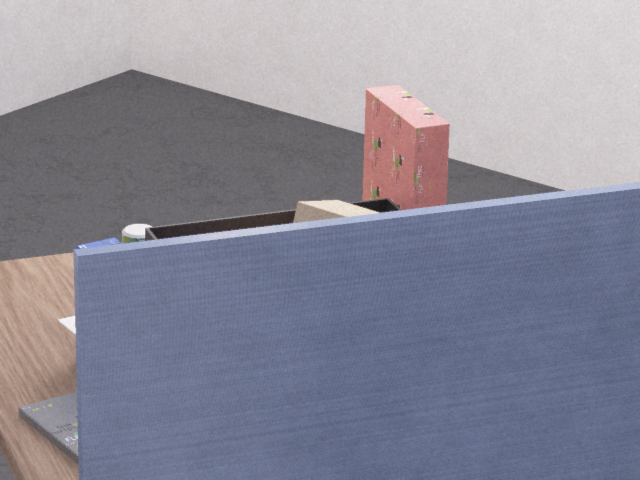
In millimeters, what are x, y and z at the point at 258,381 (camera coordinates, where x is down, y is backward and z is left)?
(168, -2723, 73)

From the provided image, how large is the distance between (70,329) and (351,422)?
2.791 ft

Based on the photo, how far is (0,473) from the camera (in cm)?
458.2

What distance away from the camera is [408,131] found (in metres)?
3.533

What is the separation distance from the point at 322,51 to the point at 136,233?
9.800 ft

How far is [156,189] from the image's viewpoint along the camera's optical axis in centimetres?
603.7

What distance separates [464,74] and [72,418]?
10.264 ft

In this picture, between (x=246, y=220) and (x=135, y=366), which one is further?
(x=246, y=220)

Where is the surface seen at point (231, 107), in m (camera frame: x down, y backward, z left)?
(-0.385, -6.652, 0.257)

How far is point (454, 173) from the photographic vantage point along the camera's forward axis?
6.189 metres

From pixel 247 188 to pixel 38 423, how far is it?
9.451 ft

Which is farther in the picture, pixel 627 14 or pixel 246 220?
pixel 627 14

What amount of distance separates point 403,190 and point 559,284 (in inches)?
31.04

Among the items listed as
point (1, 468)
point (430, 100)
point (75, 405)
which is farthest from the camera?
point (430, 100)

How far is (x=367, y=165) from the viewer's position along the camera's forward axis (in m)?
3.708

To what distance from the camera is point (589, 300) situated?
9.337ft

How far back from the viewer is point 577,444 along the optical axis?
9.588ft

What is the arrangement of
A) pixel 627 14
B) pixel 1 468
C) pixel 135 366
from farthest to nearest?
pixel 627 14 → pixel 1 468 → pixel 135 366

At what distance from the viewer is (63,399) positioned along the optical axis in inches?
129.09

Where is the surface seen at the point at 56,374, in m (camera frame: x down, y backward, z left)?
(0.199, -3.384, 0.390)

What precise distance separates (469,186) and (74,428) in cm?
302.5

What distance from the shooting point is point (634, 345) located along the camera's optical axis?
2896mm

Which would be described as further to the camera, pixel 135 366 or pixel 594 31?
pixel 594 31
